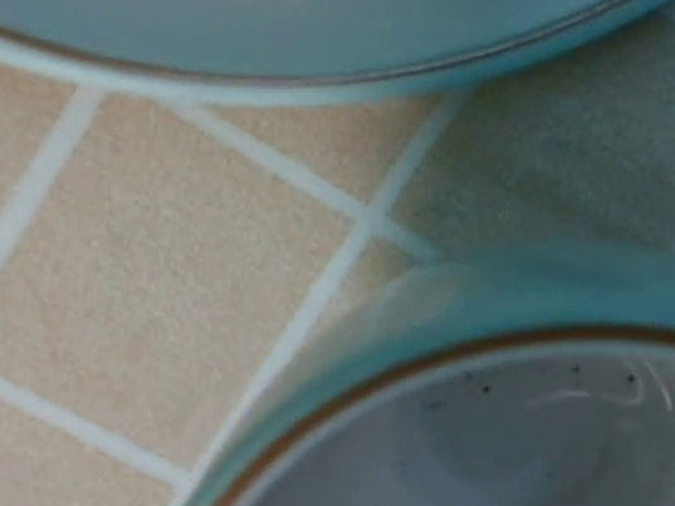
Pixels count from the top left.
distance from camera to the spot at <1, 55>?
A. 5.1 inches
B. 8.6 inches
A. 5.1 inches
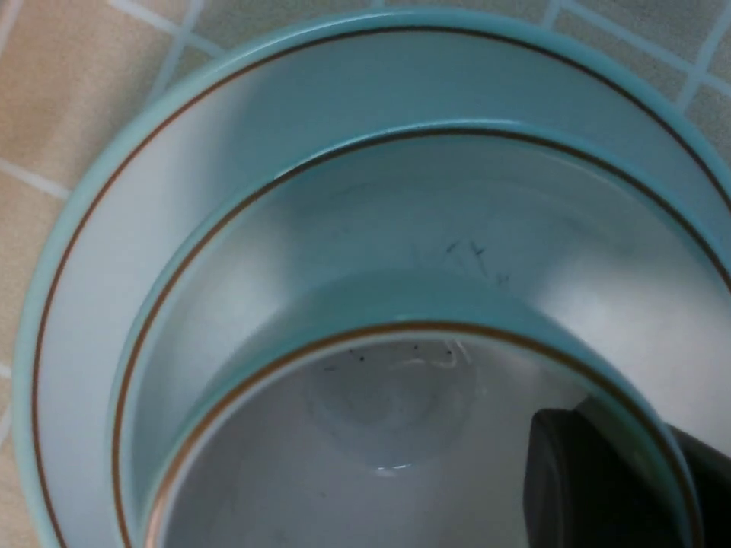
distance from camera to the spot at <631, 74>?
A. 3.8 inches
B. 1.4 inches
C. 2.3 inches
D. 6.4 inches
D. 6.4 inches
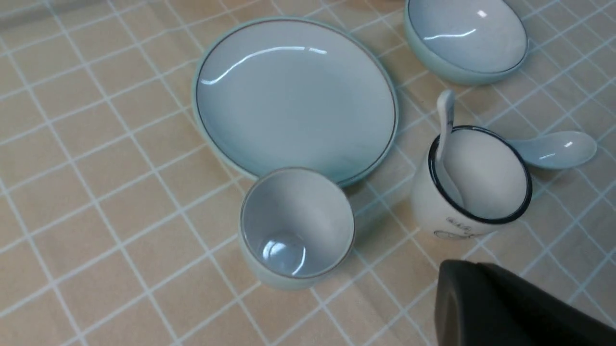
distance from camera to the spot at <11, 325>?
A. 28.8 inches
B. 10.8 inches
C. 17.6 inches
B. 10.8 inches
